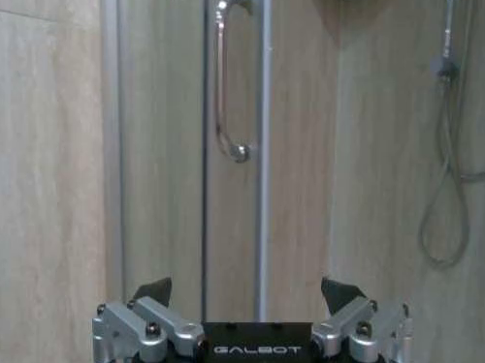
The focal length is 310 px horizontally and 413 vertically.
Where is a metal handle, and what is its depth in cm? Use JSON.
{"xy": [238, 152], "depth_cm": 40.7}
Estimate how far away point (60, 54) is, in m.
0.637
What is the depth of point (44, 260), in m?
0.657
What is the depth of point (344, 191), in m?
1.198
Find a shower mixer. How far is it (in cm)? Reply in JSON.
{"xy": [160, 362], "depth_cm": 13.0}
